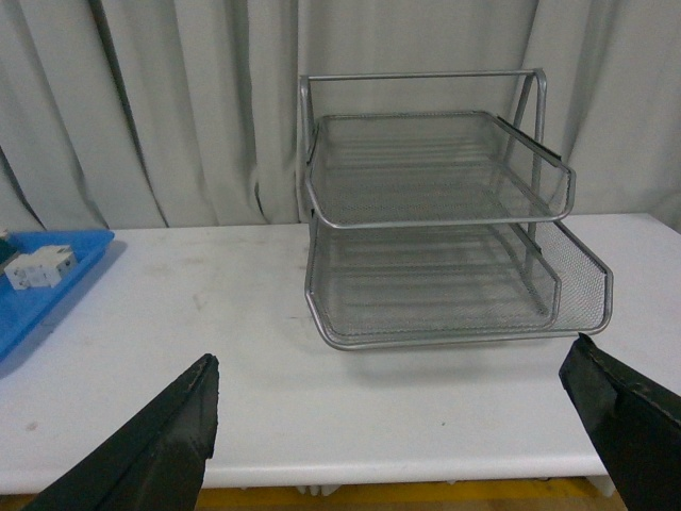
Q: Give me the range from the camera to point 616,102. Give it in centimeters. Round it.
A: 62 centimeters
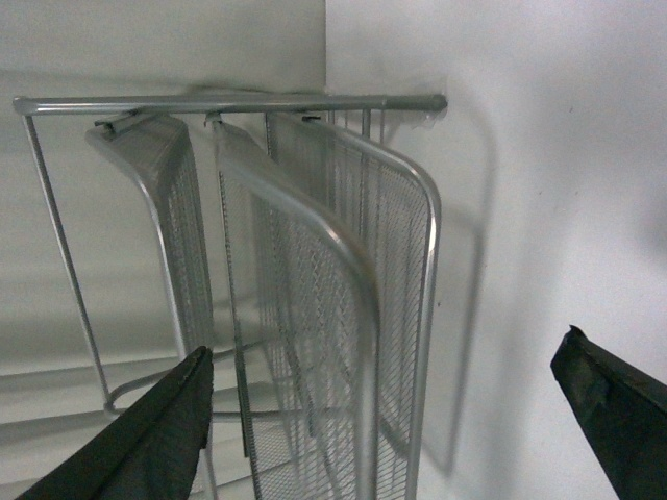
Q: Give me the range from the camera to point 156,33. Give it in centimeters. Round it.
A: 38 centimeters
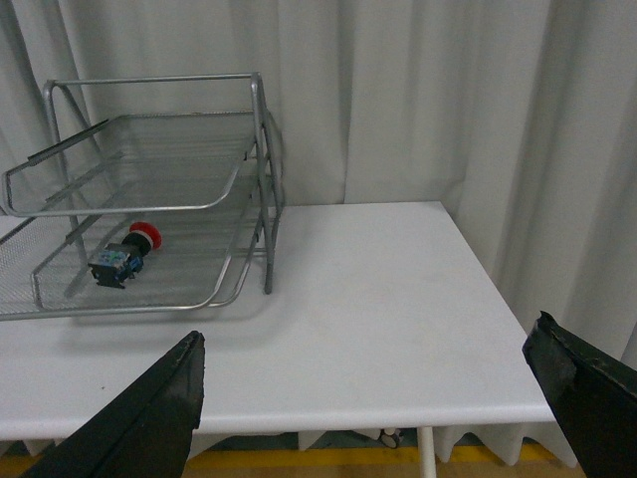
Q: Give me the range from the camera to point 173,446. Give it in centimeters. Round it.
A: 8 centimeters
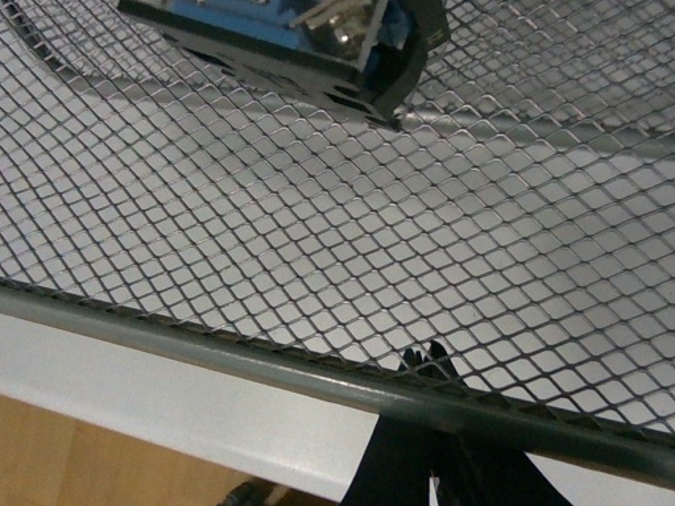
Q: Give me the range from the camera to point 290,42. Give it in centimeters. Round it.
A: 7 centimeters
